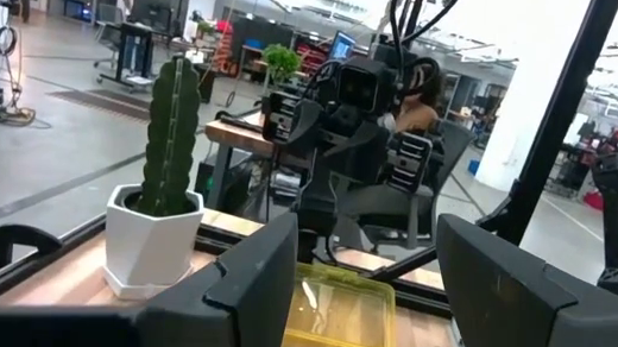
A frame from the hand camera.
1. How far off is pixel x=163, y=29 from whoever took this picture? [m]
5.396 m
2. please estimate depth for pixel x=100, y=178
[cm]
304.5 cm
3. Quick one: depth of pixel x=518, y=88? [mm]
4887 mm
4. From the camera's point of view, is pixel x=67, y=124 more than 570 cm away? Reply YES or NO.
NO
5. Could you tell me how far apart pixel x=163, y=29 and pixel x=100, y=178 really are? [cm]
313.2 cm
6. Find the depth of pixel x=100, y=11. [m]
5.631 m
